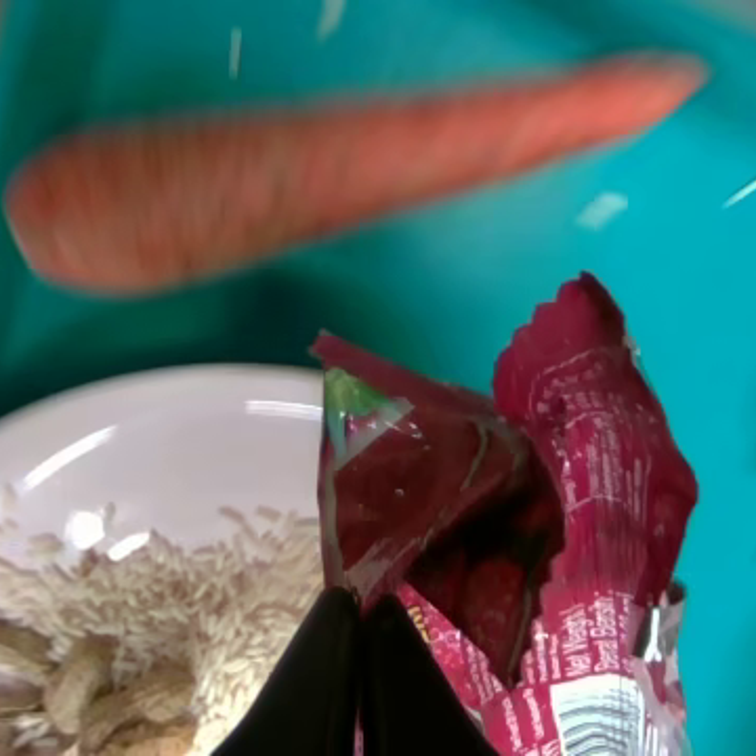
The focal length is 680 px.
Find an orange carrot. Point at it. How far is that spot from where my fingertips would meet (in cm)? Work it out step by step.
Where the fingertips would meet: pixel (353, 621), depth ≈ 9.5 cm
Orange carrot: pixel (156, 202), depth ≈ 11.2 cm
Ahead = object depth − fingertip depth = 11.2 − 9.5 = 1.7 cm
Right of the fingertips ≈ -3.3 cm
Down from the fingertips ≈ -6.3 cm
Straight-line distance = √(ahead² + right² + down²) = √(1.7² + (-3.3)² + (-6.3)²) = 7.3 cm
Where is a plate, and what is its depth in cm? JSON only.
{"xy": [156, 448], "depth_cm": 15.0}
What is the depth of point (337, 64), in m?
0.131
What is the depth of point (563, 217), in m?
0.146
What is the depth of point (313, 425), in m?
0.151
